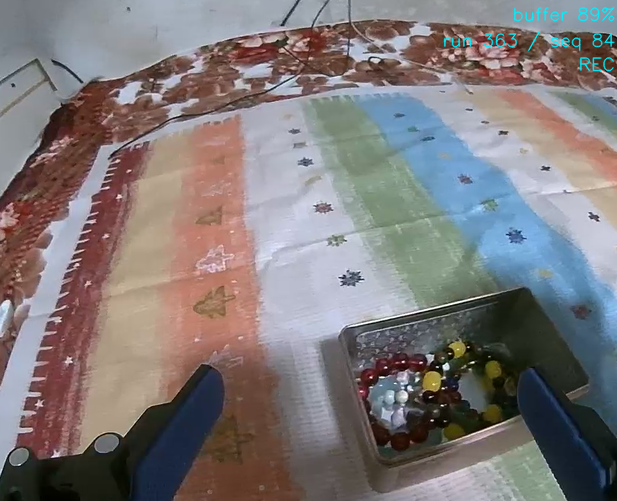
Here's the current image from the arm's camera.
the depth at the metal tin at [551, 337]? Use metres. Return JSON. {"answer_m": 0.199}
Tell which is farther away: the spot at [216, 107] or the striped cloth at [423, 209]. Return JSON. {"answer": "spot at [216, 107]"}
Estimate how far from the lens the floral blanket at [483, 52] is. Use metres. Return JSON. {"answer_m": 0.828}
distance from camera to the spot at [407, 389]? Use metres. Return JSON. {"answer_m": 0.239}
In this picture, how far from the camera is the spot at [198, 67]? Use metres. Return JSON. {"answer_m": 0.889}
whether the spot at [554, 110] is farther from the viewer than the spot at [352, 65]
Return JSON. {"answer": false}
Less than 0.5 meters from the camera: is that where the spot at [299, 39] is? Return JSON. {"answer": false}
